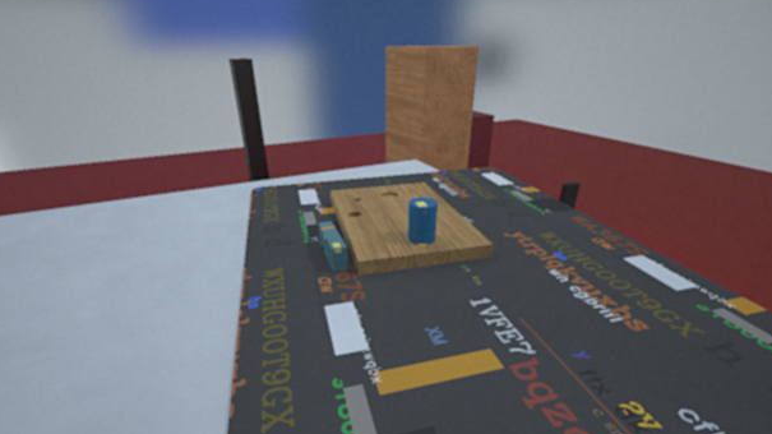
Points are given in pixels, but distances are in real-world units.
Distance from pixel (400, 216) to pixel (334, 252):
0.104 meters
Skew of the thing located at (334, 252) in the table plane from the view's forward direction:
20 degrees
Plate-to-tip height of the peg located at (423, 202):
0.035 meters
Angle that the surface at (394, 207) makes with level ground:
0 degrees
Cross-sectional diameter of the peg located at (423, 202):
0.025 meters
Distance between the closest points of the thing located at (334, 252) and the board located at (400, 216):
0.007 meters
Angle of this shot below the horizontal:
23 degrees
